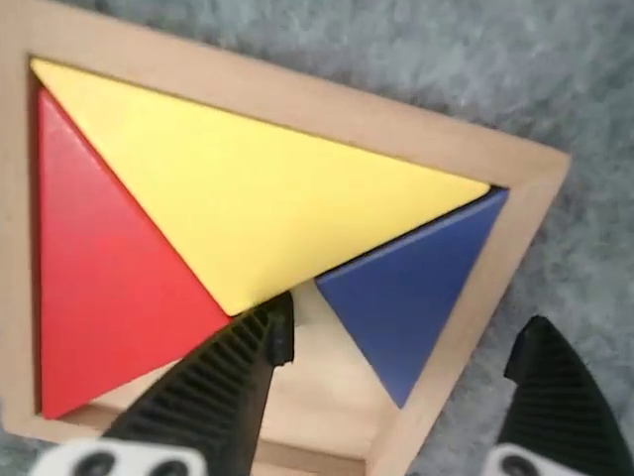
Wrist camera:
Q: What's the camera's distance to the yellow triangle located at 248,198 (cm)? No need to be exact.
A: It's 11 cm away.
Q: What's the camera's distance to point 553,268 (cm)? No need to be exact.
A: 12 cm.
Q: the depth at point 413,356 (cm)? No need to be exact.
A: I'd say 13 cm.
Q: Can you tell how far point 594,351 is from the camera (cm)? No need to be exact.
A: Point 594,351 sits about 13 cm away.
Q: From the viewpoint of this shot, is point 538,362 under 7 cm away?
A: No
